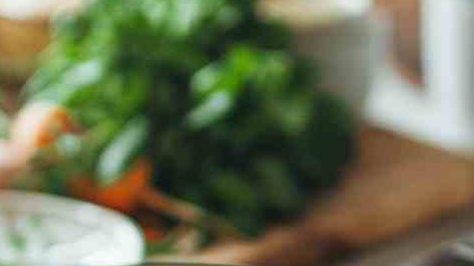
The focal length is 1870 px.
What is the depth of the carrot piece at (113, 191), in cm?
142.5
